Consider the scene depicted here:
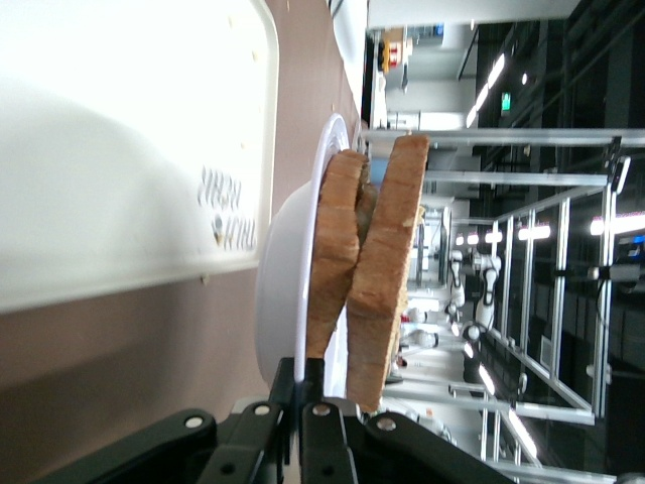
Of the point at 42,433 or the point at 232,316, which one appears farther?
the point at 232,316

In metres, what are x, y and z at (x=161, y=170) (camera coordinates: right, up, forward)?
(-0.110, 0.051, 0.261)

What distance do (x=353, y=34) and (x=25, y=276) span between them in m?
1.094

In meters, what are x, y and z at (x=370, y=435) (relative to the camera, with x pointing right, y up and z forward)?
(0.012, -0.052, 0.107)

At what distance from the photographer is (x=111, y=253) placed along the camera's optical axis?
0.218 m

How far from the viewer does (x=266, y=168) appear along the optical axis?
448 millimetres

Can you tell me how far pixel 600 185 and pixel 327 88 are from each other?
61.45 inches

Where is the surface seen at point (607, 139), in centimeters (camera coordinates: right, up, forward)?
(90.3, 34.2, 124.1)

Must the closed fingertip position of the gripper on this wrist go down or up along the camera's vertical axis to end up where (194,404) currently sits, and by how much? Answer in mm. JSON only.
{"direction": "down", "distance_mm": 68}

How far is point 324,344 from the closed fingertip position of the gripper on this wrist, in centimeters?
2.3

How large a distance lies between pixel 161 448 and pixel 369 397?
9.1 cm

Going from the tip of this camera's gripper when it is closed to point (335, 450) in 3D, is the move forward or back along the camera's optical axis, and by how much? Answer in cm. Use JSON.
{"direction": "back", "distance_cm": 7.2}

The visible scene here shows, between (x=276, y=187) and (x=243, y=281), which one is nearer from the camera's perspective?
(x=243, y=281)

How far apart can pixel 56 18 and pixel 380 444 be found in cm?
22.3

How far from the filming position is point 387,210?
0.170m

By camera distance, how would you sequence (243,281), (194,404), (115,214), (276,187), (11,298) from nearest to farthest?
(11,298) < (115,214) < (194,404) < (243,281) < (276,187)

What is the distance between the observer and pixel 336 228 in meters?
0.162

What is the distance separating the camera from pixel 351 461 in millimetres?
89

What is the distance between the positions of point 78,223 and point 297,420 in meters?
0.147

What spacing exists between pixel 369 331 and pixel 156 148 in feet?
0.626

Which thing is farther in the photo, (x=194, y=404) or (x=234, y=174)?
(x=234, y=174)

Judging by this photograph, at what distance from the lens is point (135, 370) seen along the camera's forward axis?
9.70 inches

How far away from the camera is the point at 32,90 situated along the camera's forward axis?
16.8 cm

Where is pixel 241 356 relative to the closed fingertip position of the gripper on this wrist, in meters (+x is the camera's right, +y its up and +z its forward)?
(-0.079, -0.055, 0.250)

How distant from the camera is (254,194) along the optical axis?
1.397 ft

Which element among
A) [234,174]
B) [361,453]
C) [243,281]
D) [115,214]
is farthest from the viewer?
[243,281]

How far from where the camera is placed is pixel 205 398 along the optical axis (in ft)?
1.111
